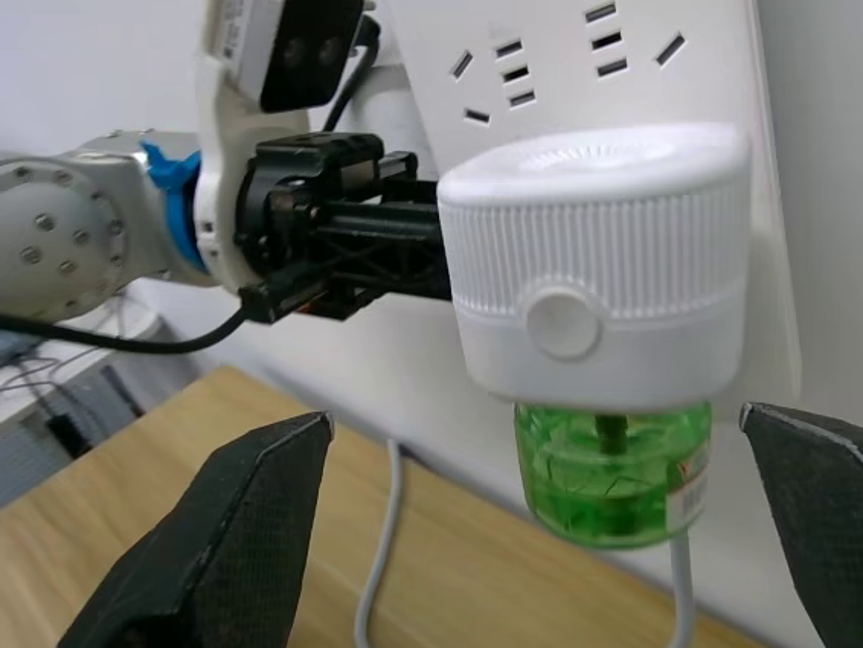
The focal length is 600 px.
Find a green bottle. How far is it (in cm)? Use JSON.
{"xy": [615, 481], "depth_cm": 13.6}
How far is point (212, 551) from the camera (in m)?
0.06
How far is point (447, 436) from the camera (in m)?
0.43
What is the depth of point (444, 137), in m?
0.19
